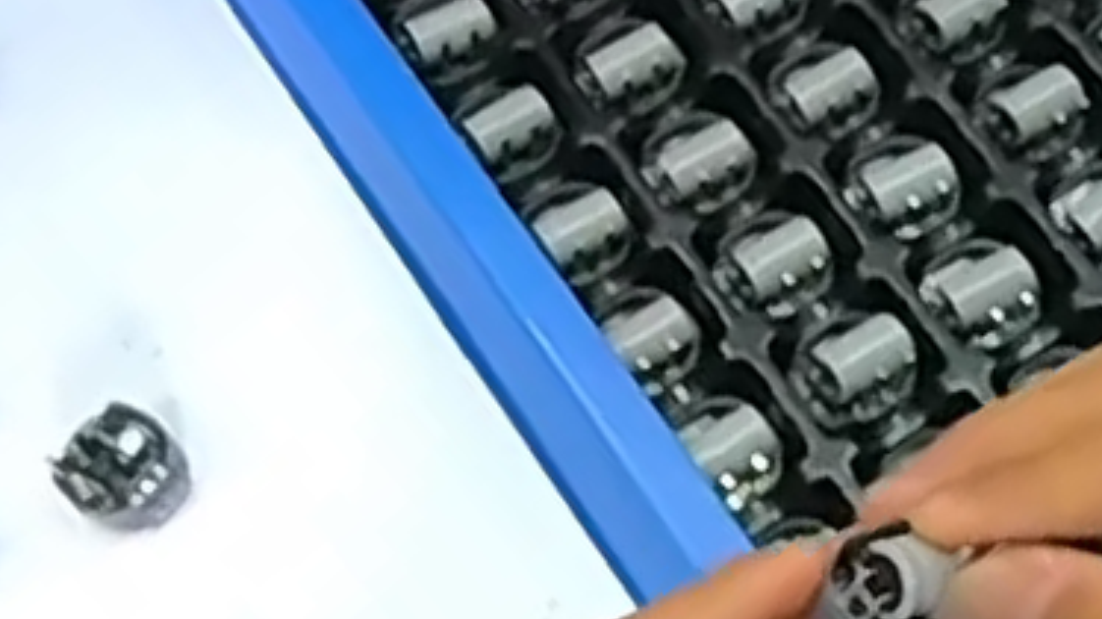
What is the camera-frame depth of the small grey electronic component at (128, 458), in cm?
37.9
